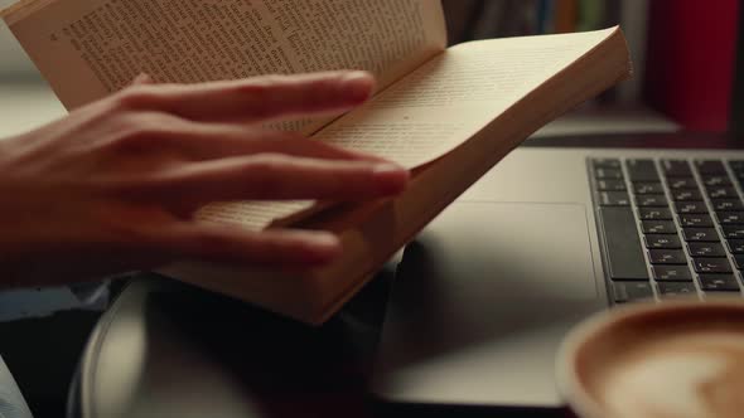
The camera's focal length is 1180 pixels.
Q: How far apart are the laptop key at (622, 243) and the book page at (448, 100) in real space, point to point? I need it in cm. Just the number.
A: 10.4
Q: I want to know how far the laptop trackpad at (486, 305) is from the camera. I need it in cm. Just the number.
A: 50.1
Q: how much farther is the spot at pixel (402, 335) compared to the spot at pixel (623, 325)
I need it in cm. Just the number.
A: 8.2
